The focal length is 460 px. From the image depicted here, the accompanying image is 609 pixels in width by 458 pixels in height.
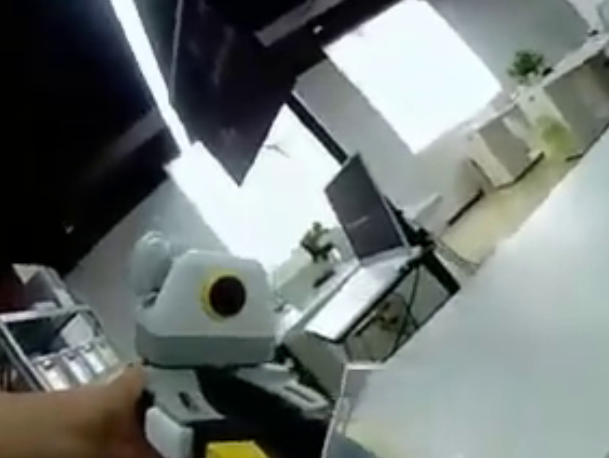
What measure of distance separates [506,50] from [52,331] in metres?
5.393

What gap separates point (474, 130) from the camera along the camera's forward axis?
4500 millimetres

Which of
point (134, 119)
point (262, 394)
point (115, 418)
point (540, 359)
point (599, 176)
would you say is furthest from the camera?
point (134, 119)

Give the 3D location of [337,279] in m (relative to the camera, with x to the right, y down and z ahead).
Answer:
(0.183, 0.276, 2.466)

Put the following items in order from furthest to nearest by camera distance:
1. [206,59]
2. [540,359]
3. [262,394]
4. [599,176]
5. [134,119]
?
[134,119] > [206,59] > [599,176] > [540,359] > [262,394]

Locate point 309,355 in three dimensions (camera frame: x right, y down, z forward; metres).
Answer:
(0.025, 0.673, 2.368)

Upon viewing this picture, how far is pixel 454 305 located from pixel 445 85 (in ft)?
14.912

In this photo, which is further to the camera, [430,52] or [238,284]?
[430,52]

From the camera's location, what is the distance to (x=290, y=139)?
4386 mm

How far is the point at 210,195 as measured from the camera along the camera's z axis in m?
4.370

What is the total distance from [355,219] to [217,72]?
0.485 metres

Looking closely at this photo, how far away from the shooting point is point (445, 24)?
4.838 meters

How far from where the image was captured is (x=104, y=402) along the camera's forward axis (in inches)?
10.70

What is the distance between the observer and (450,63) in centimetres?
481.3

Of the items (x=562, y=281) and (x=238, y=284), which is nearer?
(x=238, y=284)

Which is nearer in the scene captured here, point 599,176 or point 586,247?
point 586,247

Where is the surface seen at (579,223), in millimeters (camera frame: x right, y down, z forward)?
(471, -17, 682)

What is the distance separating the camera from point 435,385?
0.611 m

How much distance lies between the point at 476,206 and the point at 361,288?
13.252 ft

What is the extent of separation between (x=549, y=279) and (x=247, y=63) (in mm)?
653

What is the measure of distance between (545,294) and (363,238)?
58.8cm

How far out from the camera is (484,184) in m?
4.767

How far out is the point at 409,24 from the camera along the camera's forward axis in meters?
4.853
